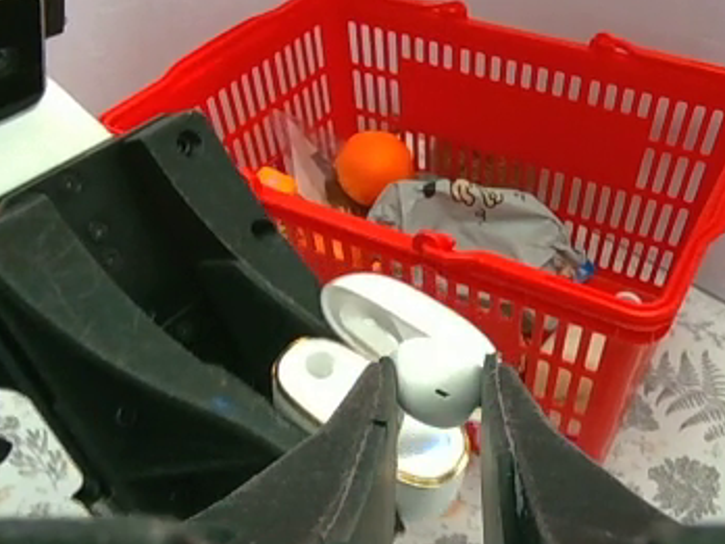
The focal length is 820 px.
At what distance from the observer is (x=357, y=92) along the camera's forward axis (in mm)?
857

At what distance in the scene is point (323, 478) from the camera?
0.298ft

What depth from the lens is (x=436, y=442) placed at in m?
0.191

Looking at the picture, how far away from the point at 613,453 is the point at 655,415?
5.7cm

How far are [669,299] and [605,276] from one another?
13.76 inches

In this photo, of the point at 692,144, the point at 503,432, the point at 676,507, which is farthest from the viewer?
the point at 692,144

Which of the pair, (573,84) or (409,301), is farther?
(573,84)

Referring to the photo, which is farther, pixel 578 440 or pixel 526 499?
pixel 578 440

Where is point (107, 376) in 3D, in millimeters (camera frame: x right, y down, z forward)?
(-63, 26, 212)

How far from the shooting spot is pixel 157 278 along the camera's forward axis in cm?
24.3

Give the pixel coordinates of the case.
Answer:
(328, 384)

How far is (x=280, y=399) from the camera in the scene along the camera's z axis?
0.205m

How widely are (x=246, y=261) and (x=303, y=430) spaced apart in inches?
2.08

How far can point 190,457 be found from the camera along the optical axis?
0.715 ft

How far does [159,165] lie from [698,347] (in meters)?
0.638

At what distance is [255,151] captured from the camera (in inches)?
30.90

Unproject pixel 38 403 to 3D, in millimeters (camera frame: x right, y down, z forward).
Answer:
(-87, 36, 232)

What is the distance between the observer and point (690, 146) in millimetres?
689
